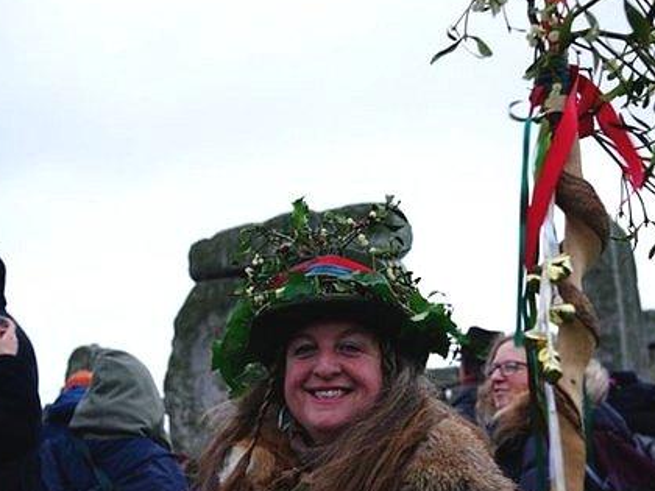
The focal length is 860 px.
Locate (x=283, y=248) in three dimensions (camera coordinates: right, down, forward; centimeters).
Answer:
(-12, 1, 231)

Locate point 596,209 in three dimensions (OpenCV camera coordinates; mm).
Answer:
(420, -54, 1345)

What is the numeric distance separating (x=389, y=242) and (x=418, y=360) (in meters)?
0.35

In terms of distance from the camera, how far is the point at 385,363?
2.16m

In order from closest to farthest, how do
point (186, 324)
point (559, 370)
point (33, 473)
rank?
point (559, 370) → point (33, 473) → point (186, 324)

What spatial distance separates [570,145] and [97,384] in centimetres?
281

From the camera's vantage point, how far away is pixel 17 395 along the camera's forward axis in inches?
125

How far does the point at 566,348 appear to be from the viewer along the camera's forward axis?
1.32m

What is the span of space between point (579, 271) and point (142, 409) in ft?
8.52

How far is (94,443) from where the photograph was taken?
11.7 ft

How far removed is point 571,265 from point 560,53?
342mm

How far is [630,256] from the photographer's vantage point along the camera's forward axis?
33.9 feet

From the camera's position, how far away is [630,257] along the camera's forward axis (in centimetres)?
1040

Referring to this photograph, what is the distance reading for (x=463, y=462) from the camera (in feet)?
5.96

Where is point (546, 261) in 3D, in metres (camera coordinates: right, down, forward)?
(0.34, 0.03, 1.32)

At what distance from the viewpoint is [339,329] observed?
213 centimetres

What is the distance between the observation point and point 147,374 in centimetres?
376

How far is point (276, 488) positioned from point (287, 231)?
0.76 metres

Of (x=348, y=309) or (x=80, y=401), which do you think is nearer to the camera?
(x=348, y=309)

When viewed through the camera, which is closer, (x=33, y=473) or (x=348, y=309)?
(x=348, y=309)

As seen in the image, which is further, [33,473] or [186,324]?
[186,324]

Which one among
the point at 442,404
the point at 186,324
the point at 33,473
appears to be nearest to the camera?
the point at 442,404

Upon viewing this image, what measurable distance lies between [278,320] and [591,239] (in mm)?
1049
